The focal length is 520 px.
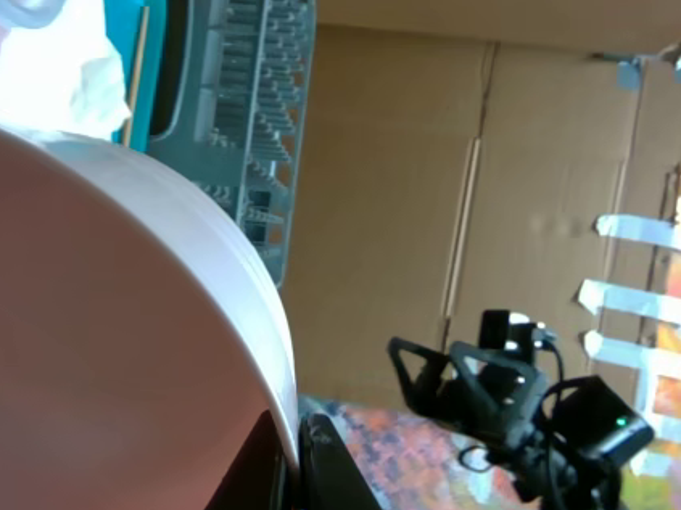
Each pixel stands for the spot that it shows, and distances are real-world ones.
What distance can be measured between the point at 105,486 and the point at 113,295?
48mm

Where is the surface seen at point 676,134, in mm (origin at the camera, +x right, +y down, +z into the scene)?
(695, -251, 1133)

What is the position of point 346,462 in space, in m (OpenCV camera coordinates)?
(0.001, 0.028, 0.072)

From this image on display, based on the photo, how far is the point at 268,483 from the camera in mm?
65

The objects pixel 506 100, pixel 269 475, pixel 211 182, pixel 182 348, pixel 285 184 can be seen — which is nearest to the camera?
pixel 269 475

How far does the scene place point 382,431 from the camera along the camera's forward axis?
1.112m

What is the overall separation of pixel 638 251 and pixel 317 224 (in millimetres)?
667

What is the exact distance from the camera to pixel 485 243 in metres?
1.117

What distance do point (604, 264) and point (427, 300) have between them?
37.4cm

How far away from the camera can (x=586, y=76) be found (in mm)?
1120

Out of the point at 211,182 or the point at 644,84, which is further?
the point at 644,84

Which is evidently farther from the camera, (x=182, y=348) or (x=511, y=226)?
(x=511, y=226)

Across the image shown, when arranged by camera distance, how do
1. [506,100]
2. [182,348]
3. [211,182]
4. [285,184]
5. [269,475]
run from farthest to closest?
[506,100] → [285,184] → [211,182] → [182,348] → [269,475]

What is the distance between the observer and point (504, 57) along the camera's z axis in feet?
3.644

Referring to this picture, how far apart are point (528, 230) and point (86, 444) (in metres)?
1.096

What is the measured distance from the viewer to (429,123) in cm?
110.6

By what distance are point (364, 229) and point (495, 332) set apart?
0.594 m

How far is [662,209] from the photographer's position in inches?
44.62

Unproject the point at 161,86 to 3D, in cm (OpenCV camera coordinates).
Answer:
(-15.9, -15.0, 44.9)

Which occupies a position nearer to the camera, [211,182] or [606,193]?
[211,182]

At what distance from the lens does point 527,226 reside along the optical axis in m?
1.121

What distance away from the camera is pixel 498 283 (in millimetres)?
1120

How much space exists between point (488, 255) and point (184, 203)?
1075 mm
